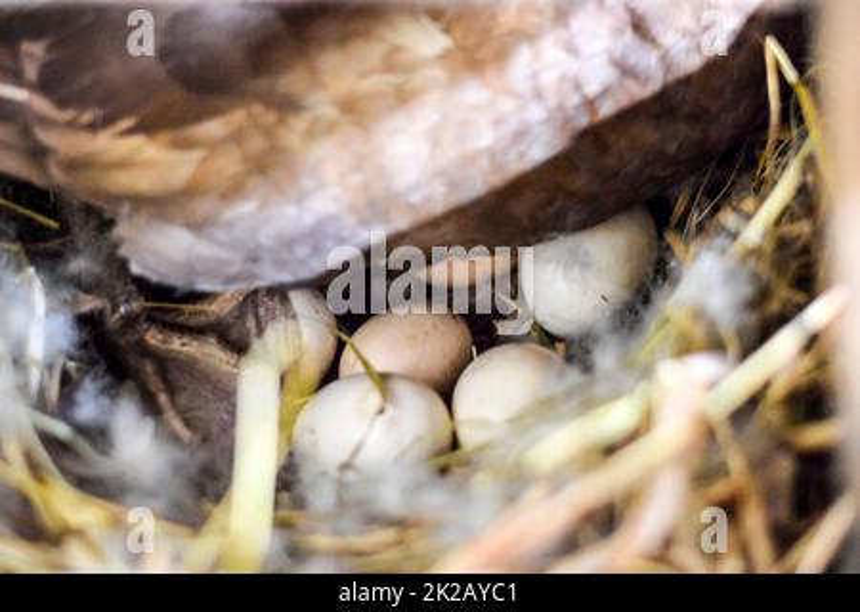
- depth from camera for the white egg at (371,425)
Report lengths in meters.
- In this image, the depth of the white egg at (371,425) is roughly 0.578 m.
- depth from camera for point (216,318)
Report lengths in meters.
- In this image, the depth of point (216,318) is roughly 0.625 m.
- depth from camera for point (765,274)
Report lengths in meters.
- In this image, the depth of point (765,274) is roughly 0.573 m.
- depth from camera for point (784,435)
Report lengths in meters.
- In this image, the depth of point (784,435) is roughly 0.537 m.
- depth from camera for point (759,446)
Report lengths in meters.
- In this image, the depth of point (759,446) is roughly 0.535 m.
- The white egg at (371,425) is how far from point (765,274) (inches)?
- Measured in 3D, the distance from point (765,274) to the white egg at (371,425) is 5.7 in.
